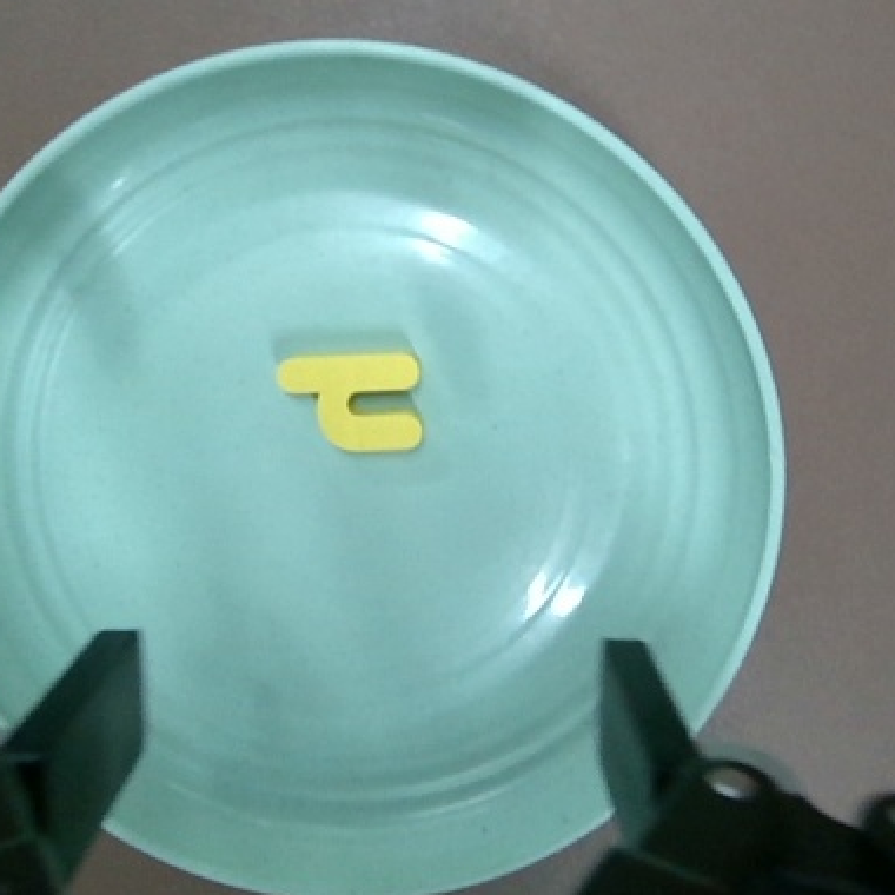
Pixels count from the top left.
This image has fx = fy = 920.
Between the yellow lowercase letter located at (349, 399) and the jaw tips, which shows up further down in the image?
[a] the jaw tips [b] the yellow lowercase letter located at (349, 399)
a
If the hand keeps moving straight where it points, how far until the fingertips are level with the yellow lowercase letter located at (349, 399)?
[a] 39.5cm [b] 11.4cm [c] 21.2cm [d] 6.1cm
d
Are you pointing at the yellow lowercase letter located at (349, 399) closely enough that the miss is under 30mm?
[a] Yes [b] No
b
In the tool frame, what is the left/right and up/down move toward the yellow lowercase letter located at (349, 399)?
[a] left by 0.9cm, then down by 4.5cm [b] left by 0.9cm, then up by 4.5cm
b
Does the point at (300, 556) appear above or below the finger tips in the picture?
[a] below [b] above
b
